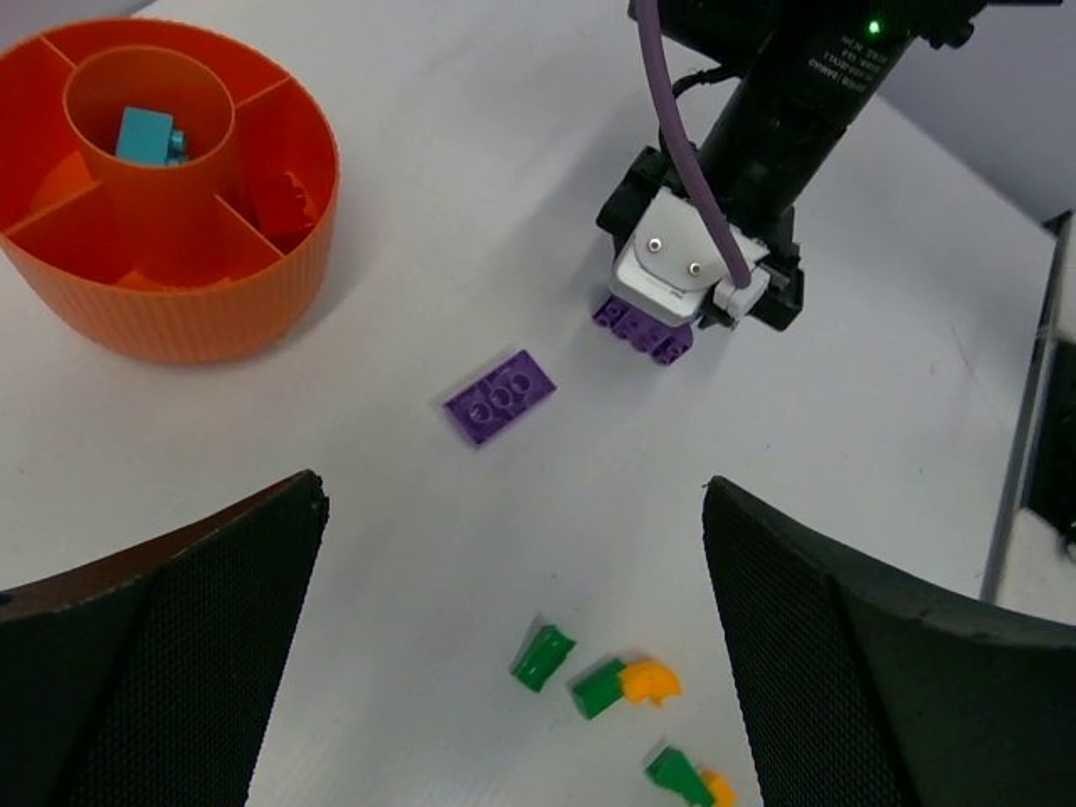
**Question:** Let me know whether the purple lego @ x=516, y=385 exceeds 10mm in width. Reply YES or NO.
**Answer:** YES

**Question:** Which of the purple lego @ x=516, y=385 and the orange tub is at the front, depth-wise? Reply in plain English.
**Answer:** The orange tub.

